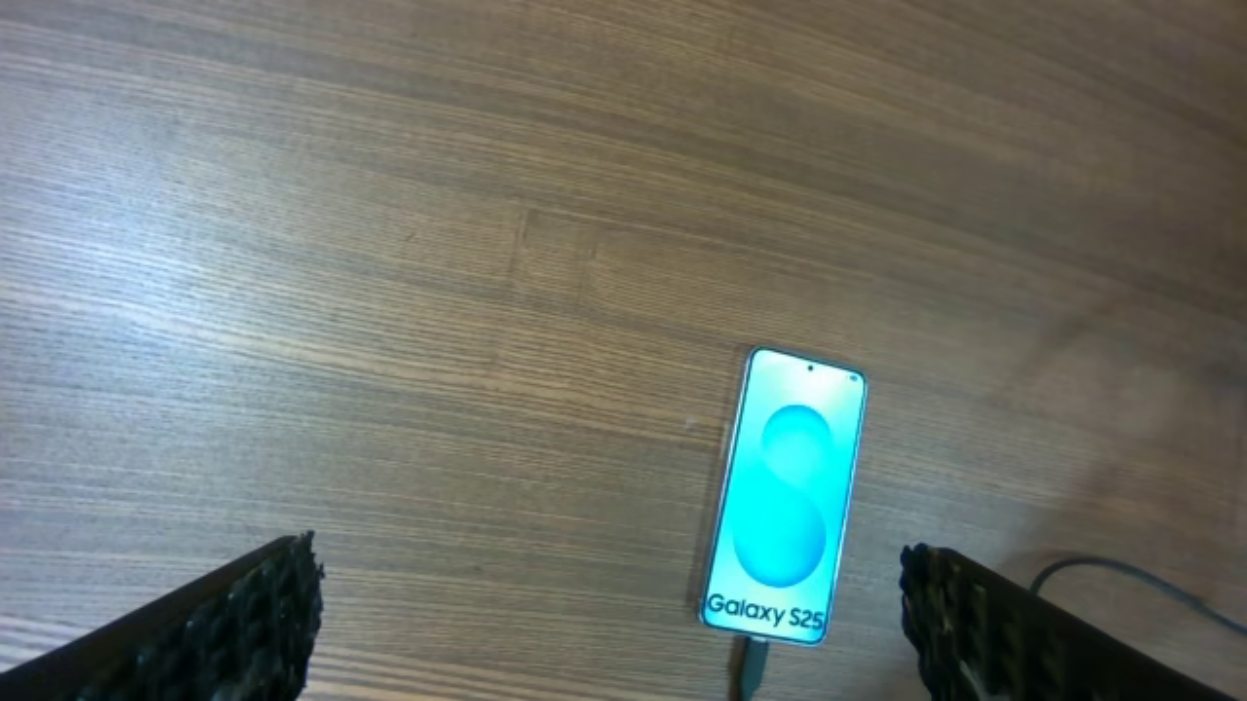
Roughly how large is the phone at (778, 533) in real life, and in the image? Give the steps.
Real size ≈ 14.5 cm
Opposite edges: (761, 634), (809, 358)
Size in pixels = sqrt((809 - 761)^2 + (634 - 358)^2) = 280 px
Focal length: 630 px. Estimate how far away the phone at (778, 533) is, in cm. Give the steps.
Depth = focal length * real size / size in pixels = 630 * 14.5 / 280 = 32.6 cm
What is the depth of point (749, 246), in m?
0.349
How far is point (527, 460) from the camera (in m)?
0.310
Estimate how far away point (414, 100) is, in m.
0.317
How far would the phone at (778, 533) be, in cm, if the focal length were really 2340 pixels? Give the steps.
Depth = focal length * real size / size in pixels = 2340 * 14.5 / 280 = 121.2 cm
